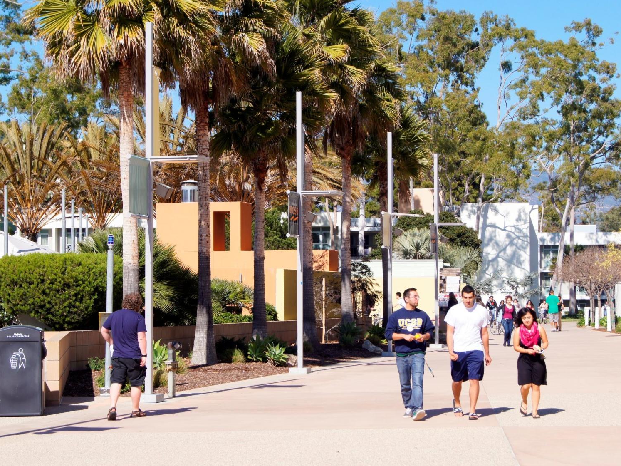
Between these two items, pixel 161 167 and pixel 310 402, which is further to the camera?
pixel 161 167

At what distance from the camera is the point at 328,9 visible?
80.2ft

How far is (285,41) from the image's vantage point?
2117cm

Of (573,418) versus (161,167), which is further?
(161,167)

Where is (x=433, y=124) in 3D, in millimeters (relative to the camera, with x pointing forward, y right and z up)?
(56185, 8179, 7250)

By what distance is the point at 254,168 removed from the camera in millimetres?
22241

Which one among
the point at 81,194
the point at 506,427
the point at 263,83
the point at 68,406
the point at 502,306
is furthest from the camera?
the point at 81,194

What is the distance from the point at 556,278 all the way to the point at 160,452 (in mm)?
60939

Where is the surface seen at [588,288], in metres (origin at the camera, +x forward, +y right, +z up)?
(55.70, 18.38, -3.70)

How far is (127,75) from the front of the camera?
16844 millimetres

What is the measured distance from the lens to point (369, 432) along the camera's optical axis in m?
10.2

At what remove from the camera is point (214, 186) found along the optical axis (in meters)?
45.5

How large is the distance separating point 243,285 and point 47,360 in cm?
1604

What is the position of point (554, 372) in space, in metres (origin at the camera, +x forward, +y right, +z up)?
(18.10, 5.25, -2.99)

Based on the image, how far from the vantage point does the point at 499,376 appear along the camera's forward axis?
17421 millimetres

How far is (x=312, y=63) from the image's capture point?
21.6 metres

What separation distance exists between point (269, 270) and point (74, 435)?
2096 cm

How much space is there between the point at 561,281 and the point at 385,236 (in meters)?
42.7

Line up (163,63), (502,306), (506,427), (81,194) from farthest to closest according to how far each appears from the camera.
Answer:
(81,194), (502,306), (163,63), (506,427)

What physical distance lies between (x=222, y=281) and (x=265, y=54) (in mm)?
9838

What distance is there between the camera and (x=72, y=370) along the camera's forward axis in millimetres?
15730

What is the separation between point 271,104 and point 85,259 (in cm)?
661

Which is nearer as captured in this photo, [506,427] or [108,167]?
[506,427]
